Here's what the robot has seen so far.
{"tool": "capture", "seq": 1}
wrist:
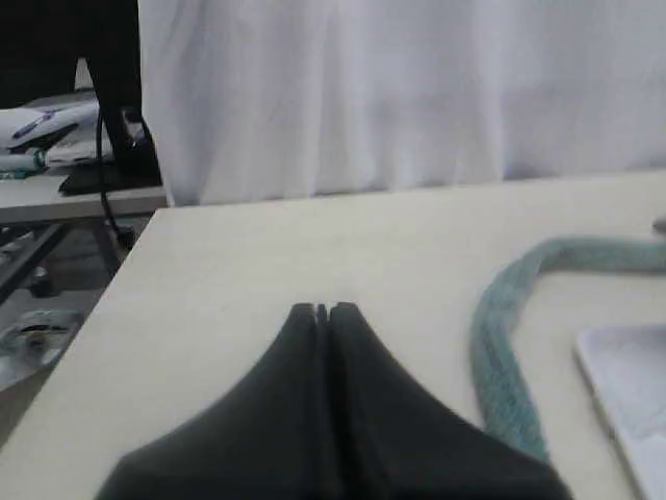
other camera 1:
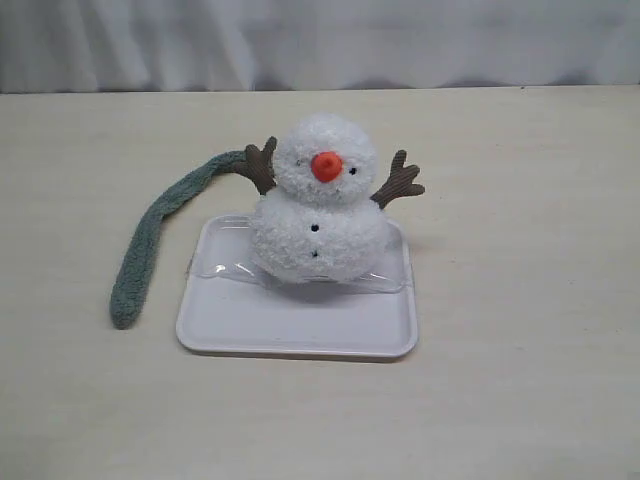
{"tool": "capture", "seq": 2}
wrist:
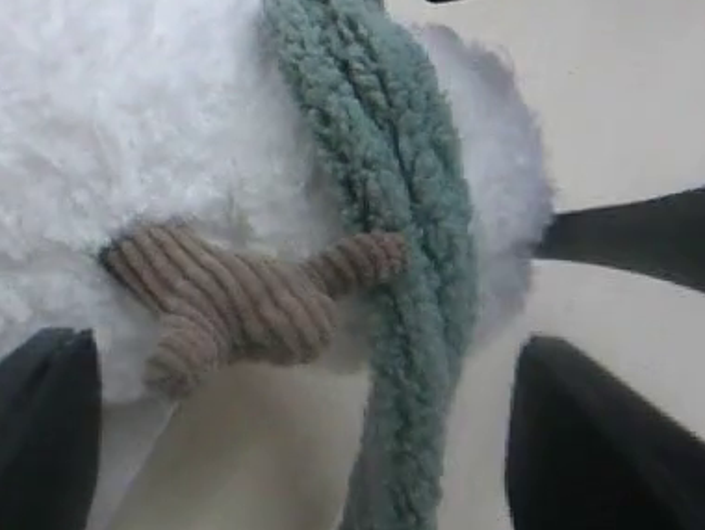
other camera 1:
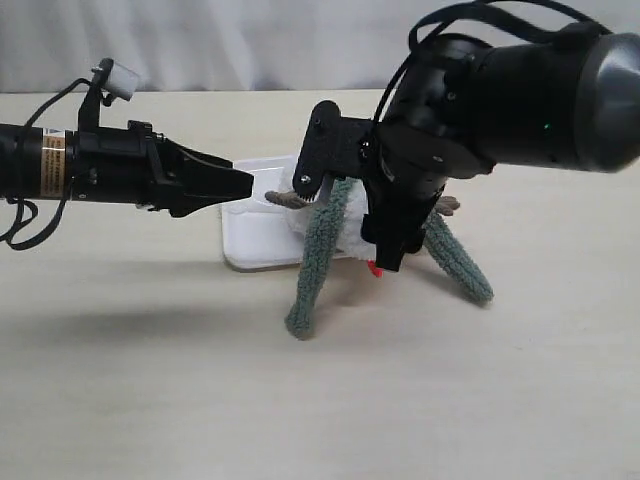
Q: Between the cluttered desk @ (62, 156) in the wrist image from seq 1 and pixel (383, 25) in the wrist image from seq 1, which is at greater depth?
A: The farther one is the cluttered desk @ (62, 156) in the wrist image from seq 1.
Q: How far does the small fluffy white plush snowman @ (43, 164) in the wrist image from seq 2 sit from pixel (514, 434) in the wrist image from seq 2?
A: It comes to 120 millimeters.
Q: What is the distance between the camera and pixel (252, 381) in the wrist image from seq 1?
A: Maybe 80 millimeters.
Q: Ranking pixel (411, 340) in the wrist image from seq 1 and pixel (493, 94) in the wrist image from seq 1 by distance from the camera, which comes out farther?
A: I'd go with pixel (493, 94) in the wrist image from seq 1.
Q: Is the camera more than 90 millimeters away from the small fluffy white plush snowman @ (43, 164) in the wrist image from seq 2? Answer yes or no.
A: yes
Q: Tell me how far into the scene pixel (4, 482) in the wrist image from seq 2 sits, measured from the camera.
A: Pixel (4, 482) in the wrist image from seq 2 sits about 86 millimeters away.
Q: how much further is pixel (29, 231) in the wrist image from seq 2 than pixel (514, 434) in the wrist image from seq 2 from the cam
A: Something like 72 millimeters.
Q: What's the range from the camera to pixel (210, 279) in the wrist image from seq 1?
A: Approximately 538 millimeters.
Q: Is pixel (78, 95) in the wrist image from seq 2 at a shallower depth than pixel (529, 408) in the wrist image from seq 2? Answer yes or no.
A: no
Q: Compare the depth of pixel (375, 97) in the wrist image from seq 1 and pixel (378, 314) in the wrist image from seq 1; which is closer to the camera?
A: It's pixel (378, 314) in the wrist image from seq 1.
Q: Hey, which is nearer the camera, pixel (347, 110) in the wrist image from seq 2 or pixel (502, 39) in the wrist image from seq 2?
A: Should be pixel (347, 110) in the wrist image from seq 2.
